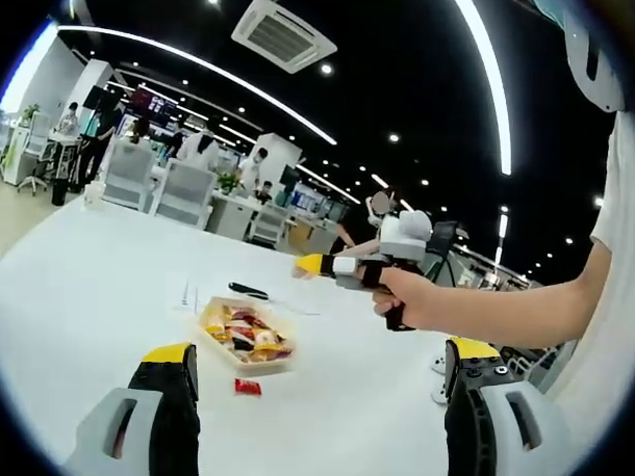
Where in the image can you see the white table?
(76,289)

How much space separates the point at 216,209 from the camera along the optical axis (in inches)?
108.20

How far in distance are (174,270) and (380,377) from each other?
1.935 ft

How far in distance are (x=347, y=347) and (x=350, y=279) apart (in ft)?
1.11

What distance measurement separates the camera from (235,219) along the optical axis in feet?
8.94

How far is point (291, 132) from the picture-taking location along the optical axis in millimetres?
5356

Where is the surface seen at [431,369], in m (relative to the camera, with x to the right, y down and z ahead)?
(0.371, 0.426, 0.552)

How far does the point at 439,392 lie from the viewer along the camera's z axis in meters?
0.39

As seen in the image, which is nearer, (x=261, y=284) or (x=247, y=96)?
(x=261, y=284)

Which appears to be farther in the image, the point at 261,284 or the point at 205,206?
the point at 205,206

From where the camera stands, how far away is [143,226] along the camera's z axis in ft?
2.04

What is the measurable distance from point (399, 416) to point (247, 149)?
676.1 cm

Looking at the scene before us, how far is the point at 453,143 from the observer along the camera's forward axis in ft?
9.17

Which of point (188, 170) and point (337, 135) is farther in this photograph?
point (337, 135)

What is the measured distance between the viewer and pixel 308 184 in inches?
223.61

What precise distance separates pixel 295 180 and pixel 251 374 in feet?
12.86

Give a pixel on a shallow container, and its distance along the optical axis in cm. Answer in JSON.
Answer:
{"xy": [243, 337], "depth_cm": 37.5}

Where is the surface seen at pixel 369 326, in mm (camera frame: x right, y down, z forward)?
(184, 317, 728)

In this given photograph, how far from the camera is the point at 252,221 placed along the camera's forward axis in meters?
2.92
